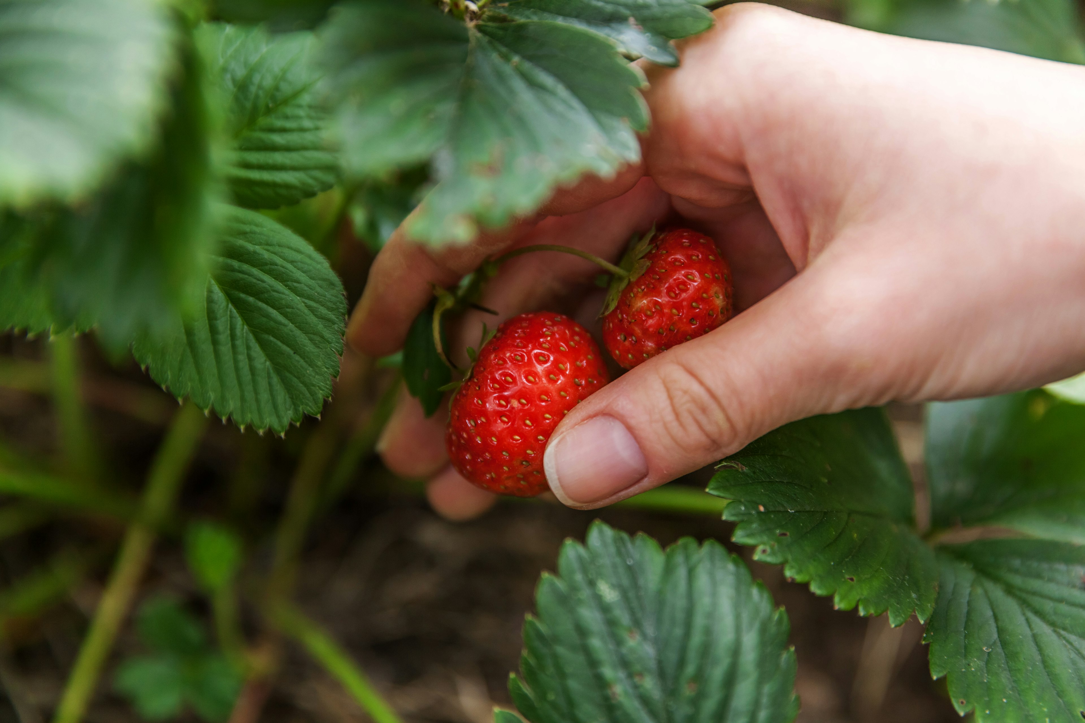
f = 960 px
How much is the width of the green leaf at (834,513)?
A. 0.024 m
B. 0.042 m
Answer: B
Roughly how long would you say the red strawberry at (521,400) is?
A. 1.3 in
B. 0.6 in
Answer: A
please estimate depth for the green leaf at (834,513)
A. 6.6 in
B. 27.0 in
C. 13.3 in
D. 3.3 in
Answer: A
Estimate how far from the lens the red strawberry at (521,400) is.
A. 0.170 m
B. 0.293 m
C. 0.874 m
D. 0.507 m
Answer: A
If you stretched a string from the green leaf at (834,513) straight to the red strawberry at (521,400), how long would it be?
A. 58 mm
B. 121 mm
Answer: A
